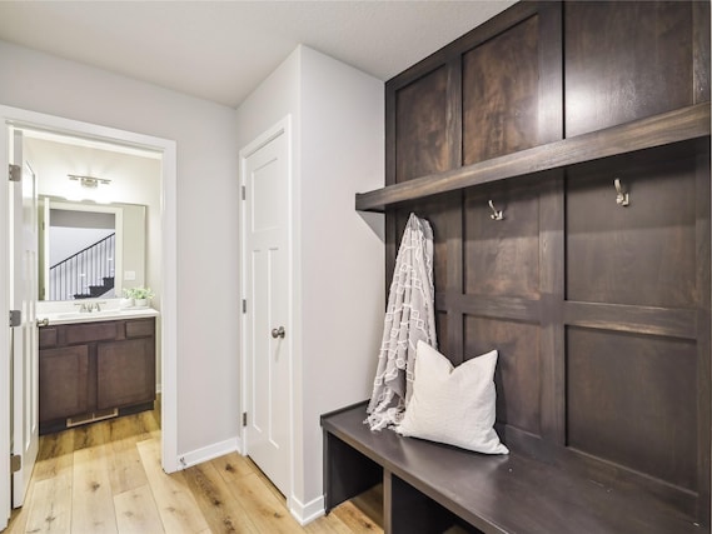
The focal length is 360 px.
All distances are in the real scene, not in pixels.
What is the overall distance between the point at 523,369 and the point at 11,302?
2494 mm

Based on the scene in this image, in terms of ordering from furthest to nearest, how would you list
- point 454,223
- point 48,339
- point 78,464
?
point 48,339, point 78,464, point 454,223

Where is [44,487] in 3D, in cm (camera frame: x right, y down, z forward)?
(-178, 126, 207)

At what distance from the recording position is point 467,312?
1784 mm

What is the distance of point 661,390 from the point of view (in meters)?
1.22

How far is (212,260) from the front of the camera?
243 cm

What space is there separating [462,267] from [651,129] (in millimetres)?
920

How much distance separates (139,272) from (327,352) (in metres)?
2.65

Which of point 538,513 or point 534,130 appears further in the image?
point 534,130

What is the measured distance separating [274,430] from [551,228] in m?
1.79

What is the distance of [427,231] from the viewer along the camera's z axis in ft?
6.39

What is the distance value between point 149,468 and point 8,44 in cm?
245

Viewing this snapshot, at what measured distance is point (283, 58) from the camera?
76.6 inches

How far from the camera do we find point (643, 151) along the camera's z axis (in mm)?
1116

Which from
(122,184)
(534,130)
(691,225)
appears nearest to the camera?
(691,225)

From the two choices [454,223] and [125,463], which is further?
[125,463]

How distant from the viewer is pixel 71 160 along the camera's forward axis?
124 inches

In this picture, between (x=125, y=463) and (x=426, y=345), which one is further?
(x=125, y=463)

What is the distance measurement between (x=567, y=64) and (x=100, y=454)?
3.43m

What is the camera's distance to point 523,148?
1.55m

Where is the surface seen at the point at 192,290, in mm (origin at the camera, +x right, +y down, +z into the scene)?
(-1062, 154, 2348)

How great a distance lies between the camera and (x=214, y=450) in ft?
7.95

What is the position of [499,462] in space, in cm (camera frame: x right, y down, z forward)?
(59, 80, 149)
